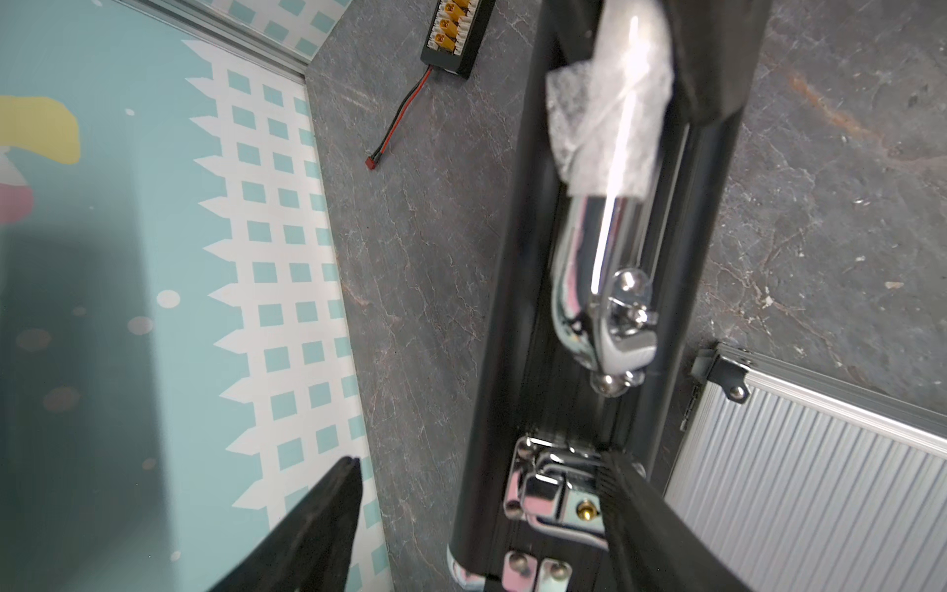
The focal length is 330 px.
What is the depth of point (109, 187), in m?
0.383
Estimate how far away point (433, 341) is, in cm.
40.5
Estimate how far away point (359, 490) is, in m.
0.098
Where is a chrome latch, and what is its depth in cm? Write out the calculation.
Position in the image: (550, 498)
Endpoints: (552, 535), (572, 447)
Size in pixels = √((572 − 552)² + (535 − 447)²) = 90 px
Real size ≈ 2.6 cm
Distance from the camera = focal length × real size ÷ size in pixels = 330 × 2.6 ÷ 90 = 9.5 cm
